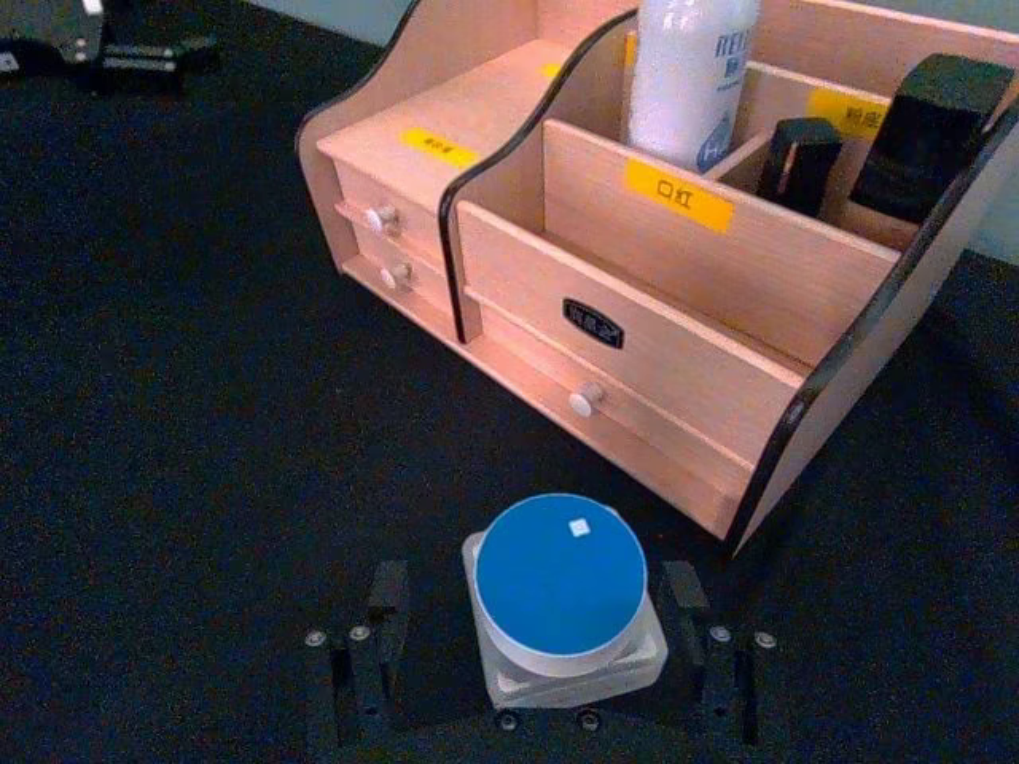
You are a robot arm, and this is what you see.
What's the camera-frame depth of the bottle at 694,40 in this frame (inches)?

about 8.9 in

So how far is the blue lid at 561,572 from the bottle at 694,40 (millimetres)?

about 192 mm

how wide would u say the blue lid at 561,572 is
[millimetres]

about 50 mm

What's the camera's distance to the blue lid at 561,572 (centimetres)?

about 19.0 cm

